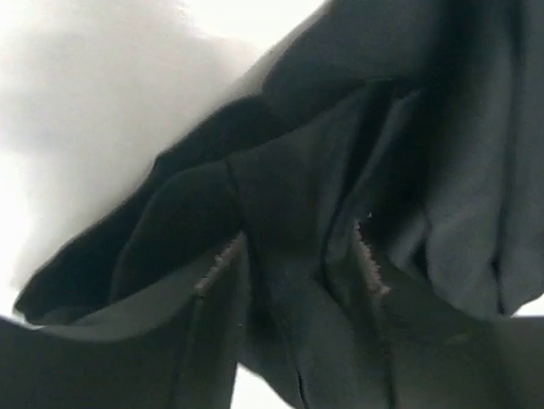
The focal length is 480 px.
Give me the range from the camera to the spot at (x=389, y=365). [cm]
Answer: ~6.7 cm
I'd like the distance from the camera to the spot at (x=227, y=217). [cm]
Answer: ~15.5 cm
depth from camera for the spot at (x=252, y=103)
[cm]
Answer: ~14.2 cm
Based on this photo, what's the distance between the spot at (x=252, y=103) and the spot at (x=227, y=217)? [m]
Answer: ~0.037 m
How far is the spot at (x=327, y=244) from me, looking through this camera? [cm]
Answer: ~17.7 cm
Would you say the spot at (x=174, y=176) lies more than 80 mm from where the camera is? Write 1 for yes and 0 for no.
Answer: 1
